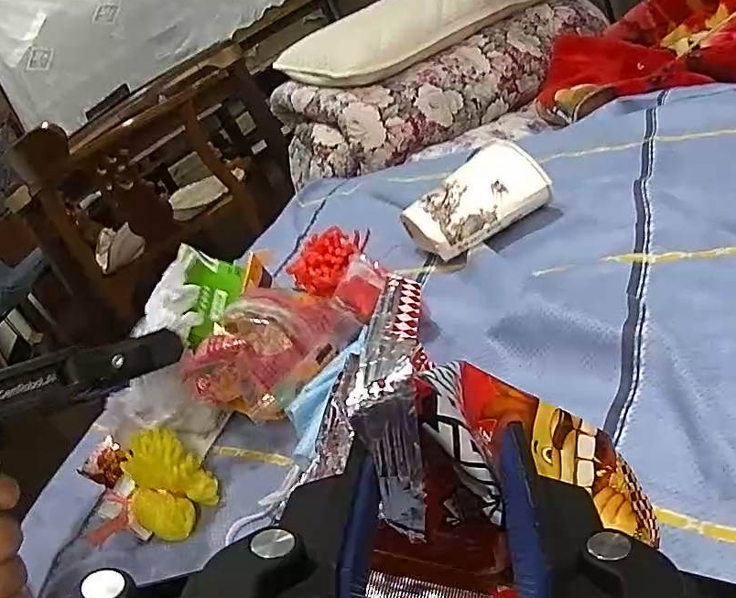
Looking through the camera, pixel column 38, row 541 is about 32.8 cm away.
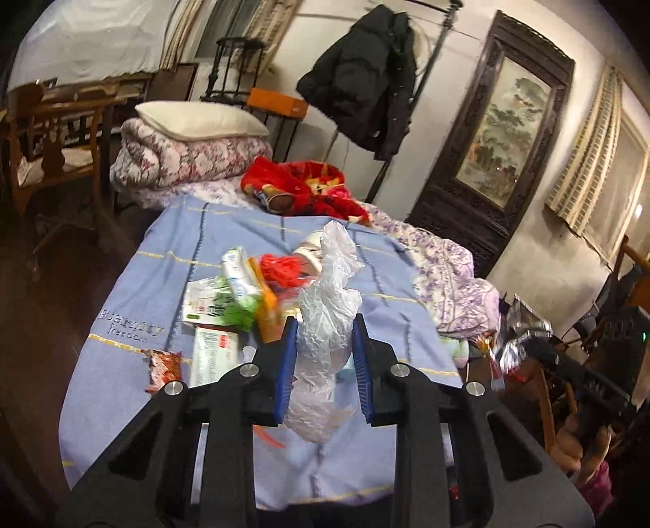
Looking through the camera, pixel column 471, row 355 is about 64.9 cm away.
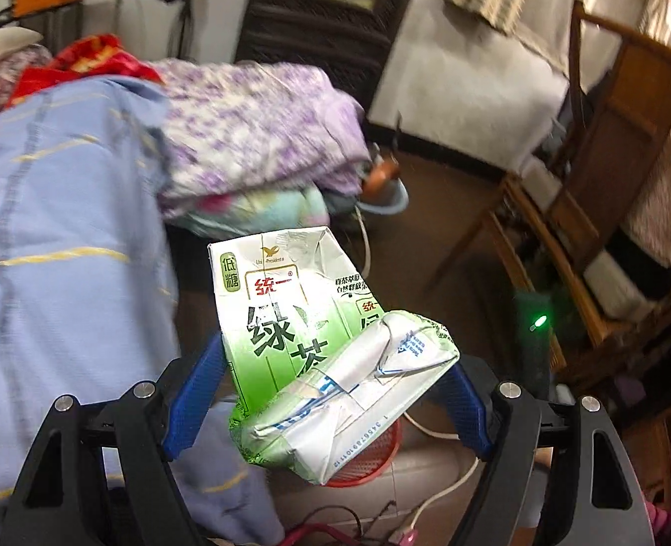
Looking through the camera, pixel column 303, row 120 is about 48.3 cm away.
